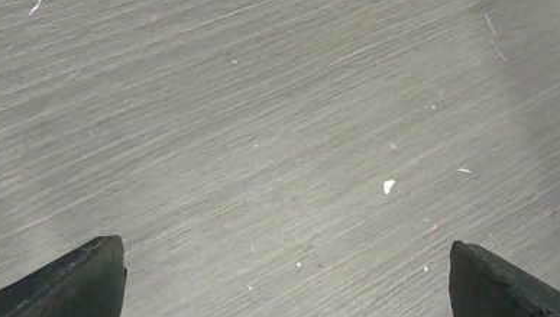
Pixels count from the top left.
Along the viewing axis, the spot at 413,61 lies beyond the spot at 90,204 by 0.091 m.
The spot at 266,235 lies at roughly 0.383 m from the camera.
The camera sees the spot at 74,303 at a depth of 0.114 m.
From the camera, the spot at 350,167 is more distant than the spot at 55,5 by 0.061 m.
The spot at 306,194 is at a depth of 0.396 m.
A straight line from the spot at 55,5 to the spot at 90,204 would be 0.112 m long.
